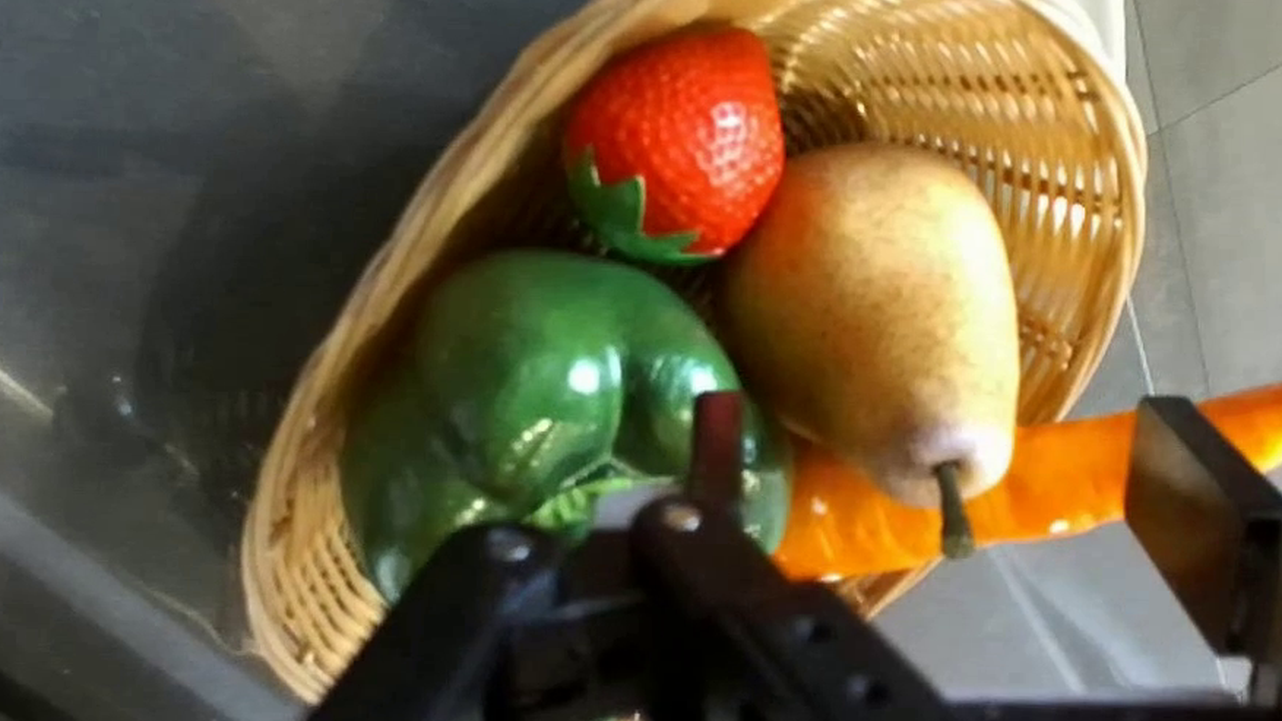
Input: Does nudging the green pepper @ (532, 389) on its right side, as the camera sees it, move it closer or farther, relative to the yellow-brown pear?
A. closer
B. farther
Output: B.
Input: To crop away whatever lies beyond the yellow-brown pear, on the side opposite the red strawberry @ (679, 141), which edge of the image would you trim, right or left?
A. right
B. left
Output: A.
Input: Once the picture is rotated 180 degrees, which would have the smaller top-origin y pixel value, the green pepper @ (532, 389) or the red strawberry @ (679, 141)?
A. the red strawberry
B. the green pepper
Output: B.
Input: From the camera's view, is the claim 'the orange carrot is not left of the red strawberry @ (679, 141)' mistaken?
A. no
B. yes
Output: A.
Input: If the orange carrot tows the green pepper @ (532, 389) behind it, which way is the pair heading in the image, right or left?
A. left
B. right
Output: B.
